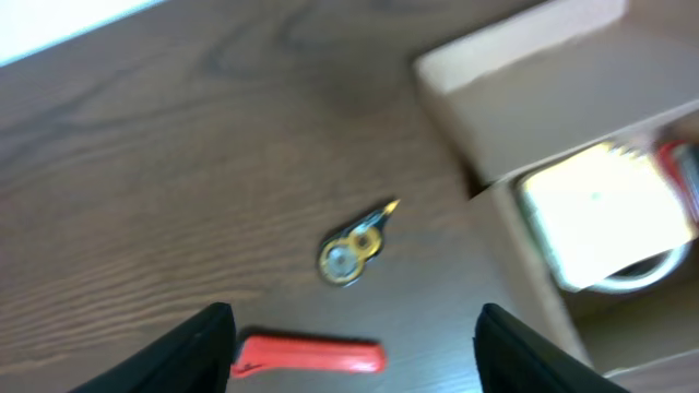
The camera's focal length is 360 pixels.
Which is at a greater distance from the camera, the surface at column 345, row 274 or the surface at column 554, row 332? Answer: surface at column 345, row 274
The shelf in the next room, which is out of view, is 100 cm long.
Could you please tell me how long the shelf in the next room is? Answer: The shelf in the next room is 100 cm long.
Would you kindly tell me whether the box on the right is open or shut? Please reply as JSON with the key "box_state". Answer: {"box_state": "open"}
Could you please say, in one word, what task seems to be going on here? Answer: Tidying
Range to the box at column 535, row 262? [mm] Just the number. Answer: 224
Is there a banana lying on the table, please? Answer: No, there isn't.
